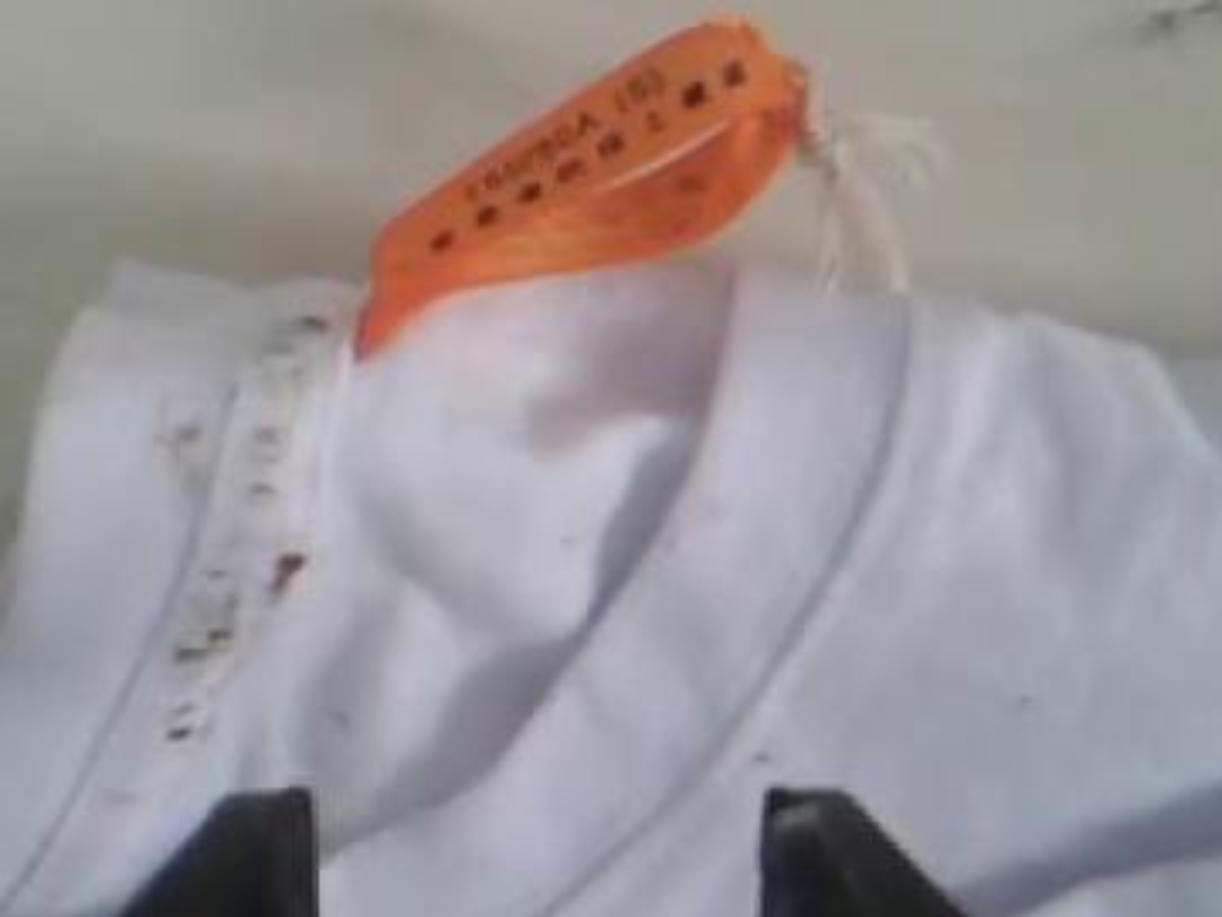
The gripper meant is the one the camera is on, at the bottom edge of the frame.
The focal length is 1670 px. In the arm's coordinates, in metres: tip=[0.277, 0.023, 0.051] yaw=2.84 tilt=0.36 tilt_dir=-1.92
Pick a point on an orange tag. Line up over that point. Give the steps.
Orange tag: at (582, 168)
Going straight down, the gripper lands at: (536, 807)
Error right in the picture ≈ 0.003 m
Error up in the picture ≈ 0.060 m
Picture right, in the arm's axes = (cos(yaw), sin(yaw)) = (cos(2.84), sin(2.84)) = (-0.955, 0.297)
Picture up, in the arm's axes = (-sin(yaw), cos(yaw)) = (-0.297, -0.955)
Move = error right × picture right + error up × picture up = 0.003 × (-0.955, 0.297) + 0.060 × (-0.297, -0.955) = (-0.021, -0.056) m
New position = tip + move = (0.277, 0.023) + (-0.021, -0.056) = (0.256, -0.033) m
Length of the move = √((-0.021)² + (-0.056)²) = 0.060 m
Lined up to begin with (within 0.02 m)? 0.060 ≥ 0.02, so no
